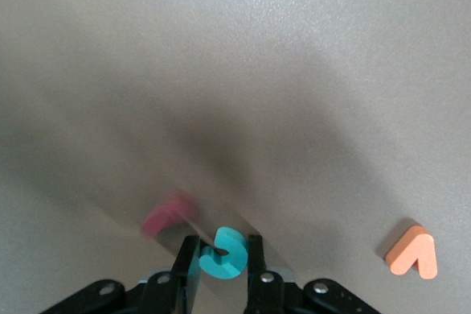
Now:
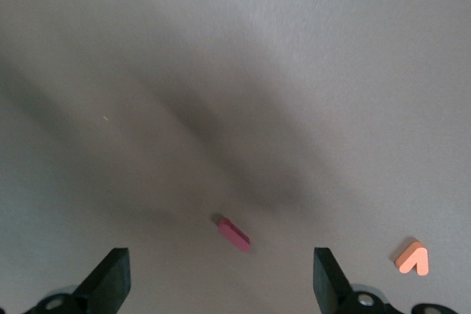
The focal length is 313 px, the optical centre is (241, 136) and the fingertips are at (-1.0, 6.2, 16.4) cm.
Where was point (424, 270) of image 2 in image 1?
[431, 271]
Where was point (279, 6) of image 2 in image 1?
out of view
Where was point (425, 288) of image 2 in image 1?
[432, 299]
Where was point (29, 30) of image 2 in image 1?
out of view
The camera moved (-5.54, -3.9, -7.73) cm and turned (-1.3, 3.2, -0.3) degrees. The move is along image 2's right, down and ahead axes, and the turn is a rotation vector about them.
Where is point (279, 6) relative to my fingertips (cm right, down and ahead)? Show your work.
Match in image 1: out of view, so can't triangulate
Estimated depth: about 18.5 cm
Right of the camera = (x - centre x) * depth / focal length = (279 - 241) * 18.5 / 313 = 2.2 cm
Down from the camera = (y - centre y) * depth / focal length = (6 - 136) * 18.5 / 313 = -7.7 cm
From the fingertips = (right, down, depth) - fingertips = (2.2, -7.7, 18.5) - (-1.0, 6.2, 16.4) = (3.2, -13.9, 2.1) cm
Between the fingers? no
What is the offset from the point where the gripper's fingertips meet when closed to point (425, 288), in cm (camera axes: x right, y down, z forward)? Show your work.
Match in image 1: (432, 299)
Lens distortion: small
With the camera's turn undone = (432, 299) rotated by (1.3, -3.2, 0.3) degrees = (406, 286)
Shift in x = 406 - 425 = -19 px
Pixels from centre = 406 - 241 = 165 px
Depth = (focal length * move right - pixels from centre * move ahead) / shift = (313 * (-5.54) - 165 * (-7.73)) / (-19) = (-1734.02 - (-1275.45)) / (-19) = -458.57 / (-19) = 24.1 cm
Right of the camera: about 14.3 cm
Down from the camera: about 11.9 cm
From the fingertips = (right, down, depth) - fingertips = (14.3, 11.9, 24.1) - (-1.0, 6.2, 16.4) = (15.3, 5.7, 7.7) cm
Between the fingers? no
